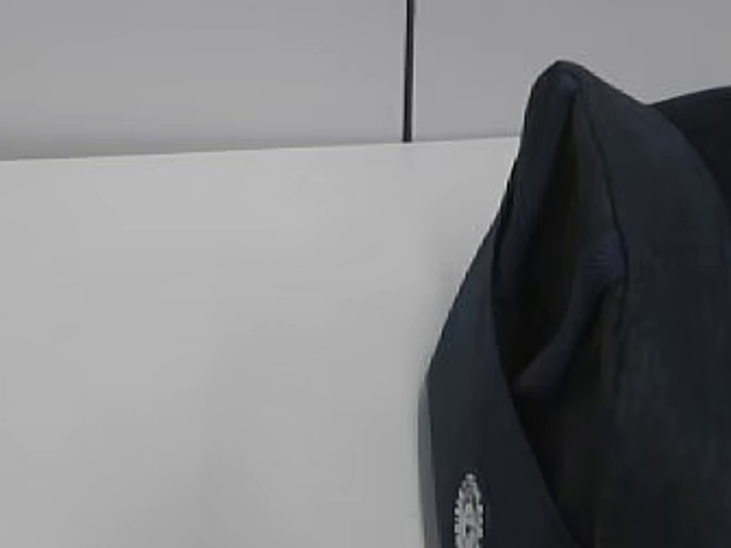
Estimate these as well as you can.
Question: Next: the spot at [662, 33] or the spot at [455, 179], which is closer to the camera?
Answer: The spot at [455, 179].

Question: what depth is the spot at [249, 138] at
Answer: About 27.5 inches.

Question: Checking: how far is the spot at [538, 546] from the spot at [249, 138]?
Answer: About 16.9 inches.

